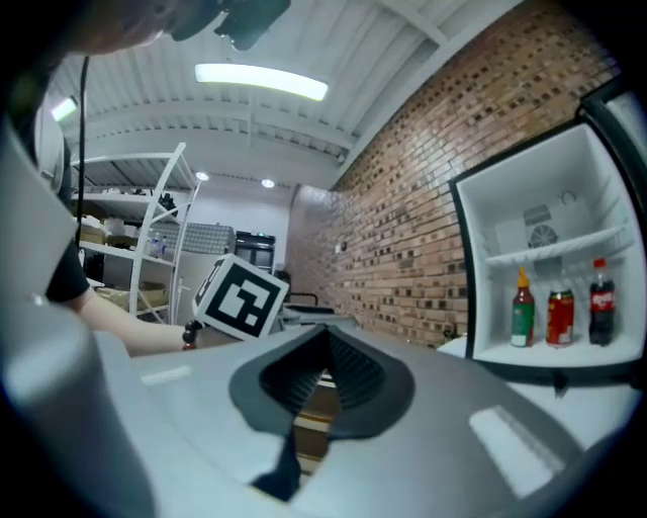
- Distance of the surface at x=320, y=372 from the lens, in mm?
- About 95 millimetres.
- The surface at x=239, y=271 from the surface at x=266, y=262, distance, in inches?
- About 241.2 inches.
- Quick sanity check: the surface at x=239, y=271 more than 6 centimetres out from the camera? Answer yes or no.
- Yes.
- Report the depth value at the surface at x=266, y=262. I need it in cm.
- About 582.3 centimetres.
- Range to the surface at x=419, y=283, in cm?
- About 79.5 centimetres.
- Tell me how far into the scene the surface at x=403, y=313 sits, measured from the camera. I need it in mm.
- About 857 millimetres.
